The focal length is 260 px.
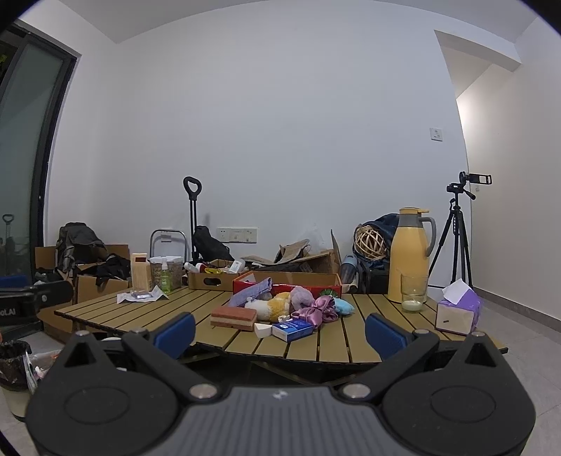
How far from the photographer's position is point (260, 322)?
2.095ft

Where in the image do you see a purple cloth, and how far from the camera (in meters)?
(251,293), 0.706 meters

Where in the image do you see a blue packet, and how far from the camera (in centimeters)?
(293, 330), 52.7 centimeters

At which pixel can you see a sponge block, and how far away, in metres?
(233, 317), 0.581 metres

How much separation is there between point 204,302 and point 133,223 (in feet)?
4.151

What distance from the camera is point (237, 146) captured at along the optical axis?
154.9 cm

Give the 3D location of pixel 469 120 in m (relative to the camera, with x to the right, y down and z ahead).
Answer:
(2.343, -1.652, 2.310)

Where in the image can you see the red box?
(281, 281)

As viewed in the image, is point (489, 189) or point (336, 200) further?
point (489, 189)

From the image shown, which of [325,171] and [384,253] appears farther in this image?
[325,171]

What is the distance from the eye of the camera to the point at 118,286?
103.2 cm

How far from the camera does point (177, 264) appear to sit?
991 mm

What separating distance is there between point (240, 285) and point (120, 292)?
1.682ft

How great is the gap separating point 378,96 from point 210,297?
1.562 metres

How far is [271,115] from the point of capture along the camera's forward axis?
4.936ft

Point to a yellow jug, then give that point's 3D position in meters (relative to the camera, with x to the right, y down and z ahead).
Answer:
(409, 263), at (0.404, 0.033, 0.760)

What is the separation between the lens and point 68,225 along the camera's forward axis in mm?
1456

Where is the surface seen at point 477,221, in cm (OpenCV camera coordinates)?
(224.4, -36.9, 236.8)

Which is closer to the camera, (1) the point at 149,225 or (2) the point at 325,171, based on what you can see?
(2) the point at 325,171

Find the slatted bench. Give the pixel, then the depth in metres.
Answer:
[168,309], 0.716 metres

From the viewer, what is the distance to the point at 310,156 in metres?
1.497

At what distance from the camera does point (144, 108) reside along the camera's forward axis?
1.607 metres

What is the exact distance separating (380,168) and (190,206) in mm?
1129
